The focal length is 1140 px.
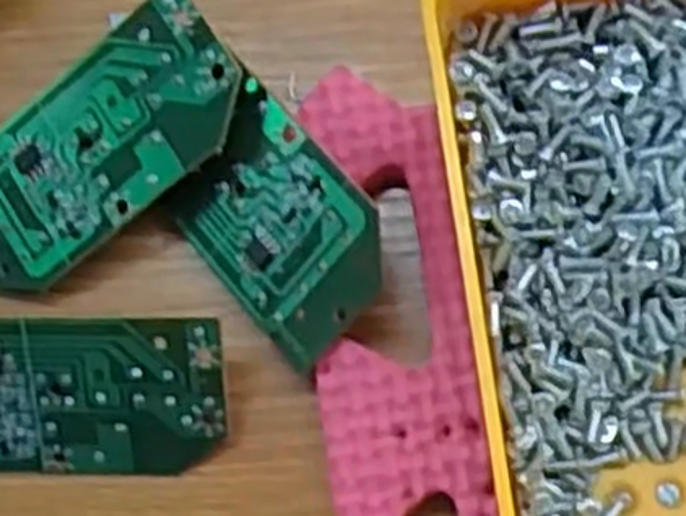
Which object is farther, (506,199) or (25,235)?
(25,235)

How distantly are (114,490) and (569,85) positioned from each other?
0.334 feet

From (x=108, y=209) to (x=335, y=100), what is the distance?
1.71 inches

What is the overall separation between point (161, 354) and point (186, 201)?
29 mm

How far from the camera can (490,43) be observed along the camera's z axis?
0.567 ft

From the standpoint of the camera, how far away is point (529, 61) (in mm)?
171

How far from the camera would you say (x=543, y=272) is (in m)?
0.168

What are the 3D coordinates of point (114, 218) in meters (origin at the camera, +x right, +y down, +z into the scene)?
(-0.039, -0.007, 0.197)

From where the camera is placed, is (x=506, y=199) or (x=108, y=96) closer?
(x=506, y=199)

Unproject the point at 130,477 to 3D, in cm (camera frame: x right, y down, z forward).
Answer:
(-3.7, 3.8, 19.6)

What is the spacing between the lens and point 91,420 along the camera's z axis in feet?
0.634

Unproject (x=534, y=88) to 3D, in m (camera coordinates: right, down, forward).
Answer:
(0.028, -0.025, 0.171)

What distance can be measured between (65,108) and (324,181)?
1.91 inches

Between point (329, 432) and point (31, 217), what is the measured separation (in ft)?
0.212

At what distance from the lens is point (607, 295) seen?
0.167m

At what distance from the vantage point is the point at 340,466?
0.185 m

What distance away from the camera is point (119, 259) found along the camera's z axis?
0.207 m

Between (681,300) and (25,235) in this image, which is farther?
(25,235)

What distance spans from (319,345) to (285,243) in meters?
0.018

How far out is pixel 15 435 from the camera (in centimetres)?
19.5

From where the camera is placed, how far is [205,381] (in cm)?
18.9
